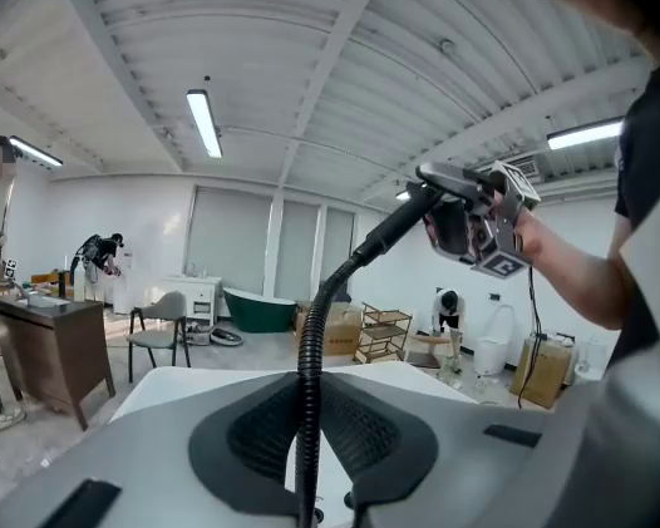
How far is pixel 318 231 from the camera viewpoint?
429.9 centimetres

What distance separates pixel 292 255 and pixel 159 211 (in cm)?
299.4

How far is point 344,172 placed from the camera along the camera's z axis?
136.94 inches

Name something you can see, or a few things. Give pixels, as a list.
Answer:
- black hose (308, 368)

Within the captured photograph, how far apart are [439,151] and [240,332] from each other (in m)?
4.142

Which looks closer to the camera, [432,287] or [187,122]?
[187,122]

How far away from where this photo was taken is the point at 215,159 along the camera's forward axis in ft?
9.707

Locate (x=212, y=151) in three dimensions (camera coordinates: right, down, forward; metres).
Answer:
(-1.601, -1.634, 2.174)

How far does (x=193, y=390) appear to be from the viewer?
667 mm

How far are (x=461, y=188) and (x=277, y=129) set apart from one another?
2879 millimetres

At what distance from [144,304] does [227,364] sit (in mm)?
2594

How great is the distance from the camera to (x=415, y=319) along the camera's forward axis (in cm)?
424.6

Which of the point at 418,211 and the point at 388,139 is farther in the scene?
the point at 388,139

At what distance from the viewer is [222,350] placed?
7.036ft

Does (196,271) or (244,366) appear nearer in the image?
(244,366)

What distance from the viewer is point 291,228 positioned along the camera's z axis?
162.06 inches

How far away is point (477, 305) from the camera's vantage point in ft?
10.077

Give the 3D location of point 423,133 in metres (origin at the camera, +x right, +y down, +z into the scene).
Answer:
(1.265, -1.733, 2.171)
